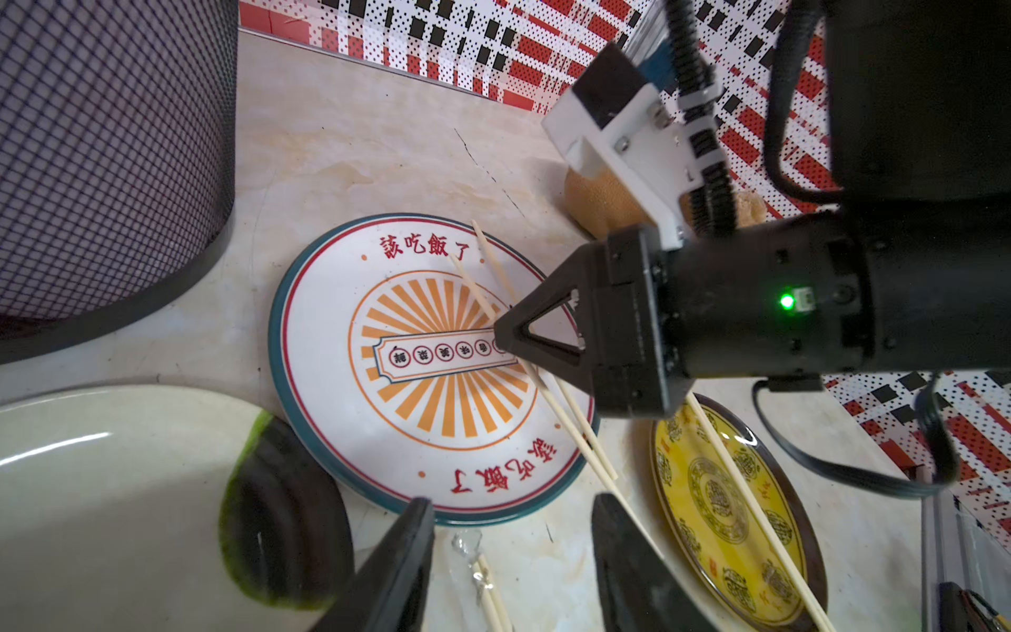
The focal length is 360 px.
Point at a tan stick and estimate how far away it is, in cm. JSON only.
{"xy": [809, 598], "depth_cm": 21.9}
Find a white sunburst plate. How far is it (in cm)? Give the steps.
Location: (419, 411)
Endpoints: (336, 228), (474, 523)
Apparent size = √((474 − 336)² + (523 − 228)²) = 326 px
True size ≈ 17.6 cm
Distance from the camera = focal length × true size / apparent size = 360 × 17.6 / 326 = 19.4 cm
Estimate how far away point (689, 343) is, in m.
0.14
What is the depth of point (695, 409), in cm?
28.2
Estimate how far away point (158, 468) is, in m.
0.13
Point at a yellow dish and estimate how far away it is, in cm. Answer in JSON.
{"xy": [717, 534], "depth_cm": 24.4}
